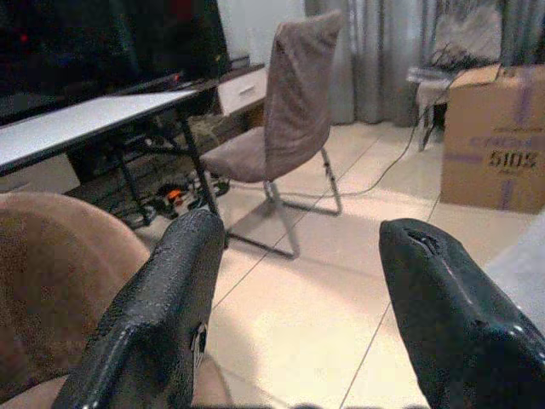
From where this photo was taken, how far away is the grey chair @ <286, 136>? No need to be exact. 1.18 m
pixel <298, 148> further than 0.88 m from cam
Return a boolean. true
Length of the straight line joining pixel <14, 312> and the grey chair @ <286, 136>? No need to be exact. 0.86 m
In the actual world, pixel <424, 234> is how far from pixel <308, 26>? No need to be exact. 1.09 m
